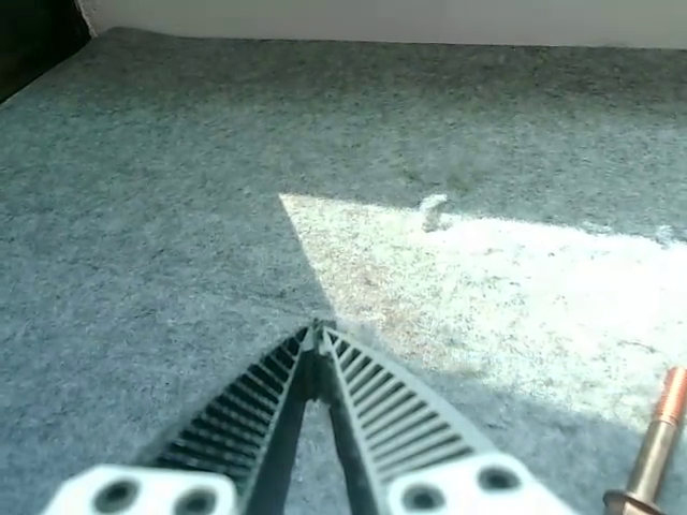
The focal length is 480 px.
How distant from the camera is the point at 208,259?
281 mm

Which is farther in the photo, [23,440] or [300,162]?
[300,162]

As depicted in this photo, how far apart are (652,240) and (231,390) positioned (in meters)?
0.239

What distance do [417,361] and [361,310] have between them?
39mm

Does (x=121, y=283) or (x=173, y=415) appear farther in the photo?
(x=121, y=283)

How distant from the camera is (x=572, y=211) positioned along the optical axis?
0.271 m

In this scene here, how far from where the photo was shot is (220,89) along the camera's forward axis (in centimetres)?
41.2

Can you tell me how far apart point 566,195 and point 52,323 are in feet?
0.965

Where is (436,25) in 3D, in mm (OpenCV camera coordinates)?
(79, -196, 412)

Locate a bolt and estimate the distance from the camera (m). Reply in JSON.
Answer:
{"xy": [655, 452], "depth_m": 0.175}

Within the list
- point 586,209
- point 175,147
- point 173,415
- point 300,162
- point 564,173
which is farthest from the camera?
point 175,147

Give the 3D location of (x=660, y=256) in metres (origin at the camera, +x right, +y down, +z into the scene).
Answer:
(0.159, 0.000, 0.244)

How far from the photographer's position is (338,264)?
265mm

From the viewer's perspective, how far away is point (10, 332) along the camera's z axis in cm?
26.2

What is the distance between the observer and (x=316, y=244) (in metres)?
0.278

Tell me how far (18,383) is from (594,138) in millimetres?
356

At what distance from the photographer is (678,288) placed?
0.756ft

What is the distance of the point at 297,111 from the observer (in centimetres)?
37.6
